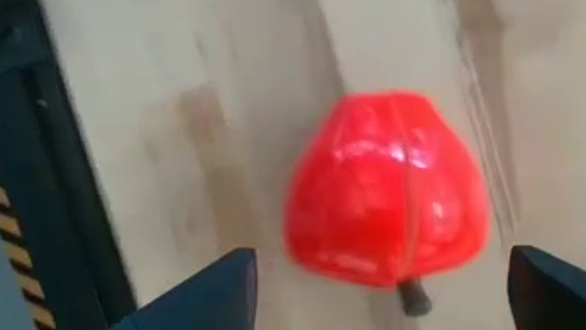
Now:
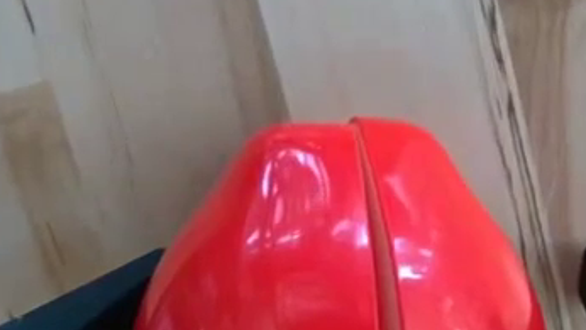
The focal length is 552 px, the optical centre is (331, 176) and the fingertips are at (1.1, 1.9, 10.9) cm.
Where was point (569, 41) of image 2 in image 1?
[504, 48]
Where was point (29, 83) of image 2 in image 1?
[201, 84]
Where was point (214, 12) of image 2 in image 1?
[305, 41]
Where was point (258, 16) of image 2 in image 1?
[329, 41]
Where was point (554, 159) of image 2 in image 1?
[500, 117]
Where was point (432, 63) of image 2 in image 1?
[427, 64]
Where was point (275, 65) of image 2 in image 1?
[339, 67]
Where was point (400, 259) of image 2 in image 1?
[416, 158]
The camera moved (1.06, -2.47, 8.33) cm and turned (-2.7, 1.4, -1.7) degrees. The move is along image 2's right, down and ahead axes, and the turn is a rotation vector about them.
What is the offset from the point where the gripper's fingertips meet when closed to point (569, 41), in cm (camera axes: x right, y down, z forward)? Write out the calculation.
Match in image 1: (504, 48)
Lens distortion: small
Corrected for the turn = (504, 48) rotated by (2.7, -1.4, 1.7) degrees = (495, 26)
Parallax in x = 495 − 569 = -74 px
Pixels from centre = 495 − 331 = 164 px
Depth = (focal length × move right − pixels from centre × move ahead) / parallax = (552 × 1.06 − 164 × 8.33) / (-74) = (585.12 − 1366.12) / (-74) = -781 / (-74) = 10.6 cm
Right of the camera = (x − centre x) × depth / focal length = (569 − 331) × 10.6 / 552 = 4.6 cm
Down from the camera = (y − centre y) × depth / focal length = (41 − 176) × 10.6 / 552 = -2.6 cm
From the fingertips = (right, down, depth) − fingertips = (4.6, -2.6, 10.6) − (1.1, 1.9, 10.9) = (3.5, -4.5, -0.3) cm
Between the fingers? no
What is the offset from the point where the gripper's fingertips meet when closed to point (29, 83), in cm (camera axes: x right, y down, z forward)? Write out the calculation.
Match in image 1: (201, 84)
Lens distortion: small
Corrected for the turn = (201, 84) rotated by (2.7, -1.4, 1.7) degrees = (189, 52)
Parallax in x = 189 − 29 = 160 px
Pixels from centre = 189 − 331 = -142 px
Depth = (focal length × move right − pixels from centre × move ahead) / parallax = (552 × 1.06 − (-142) × 8.33) / 160 = (585.12 − (-1182.86)) / 160 = 1767.98 / 160 = 11.0 cm
Right of the camera = (x − centre x) × depth / focal length = (29 − 331) × 11.0 / 552 = -6.0 cm
Down from the camera = (y − centre y) × depth / focal length = (83 − 176) × 11.0 / 552 = -1.9 cm
From the fingertips = (right, down, depth) − fingertips = (-6.0, -1.9, 11.0) − (1.1, 1.9, 10.9) = (-7.1, -3.8, 0.1) cm
Between the fingers? no
